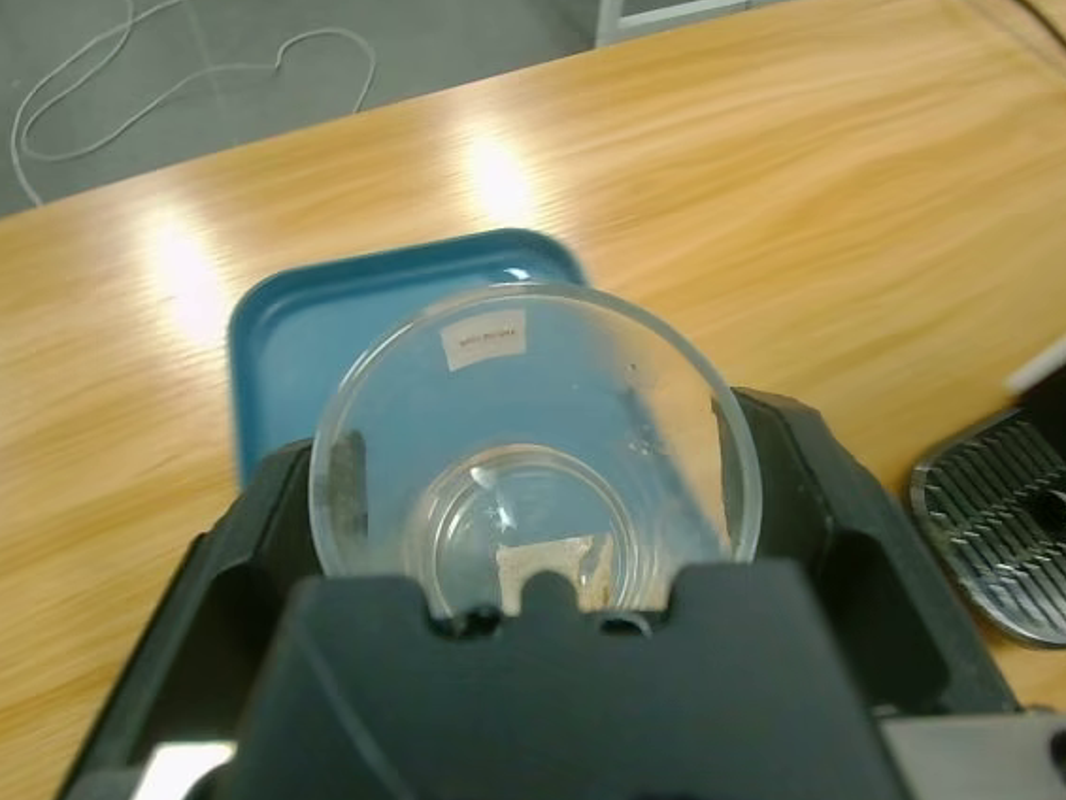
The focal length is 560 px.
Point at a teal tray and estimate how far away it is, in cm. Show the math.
Pixel: (302, 333)
Opposite edges: (230, 395), (512, 228)
Apparent span = √((512 - 230)² + (395 - 228)²) = 328 px
Real span ≈ 15.6 cm
Distance from the camera = focal length · real span / apparent span = 560 · 15.6 / 328 = 26.6 cm
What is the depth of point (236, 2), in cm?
165.8
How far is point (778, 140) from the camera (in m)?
0.335
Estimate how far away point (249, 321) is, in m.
0.265
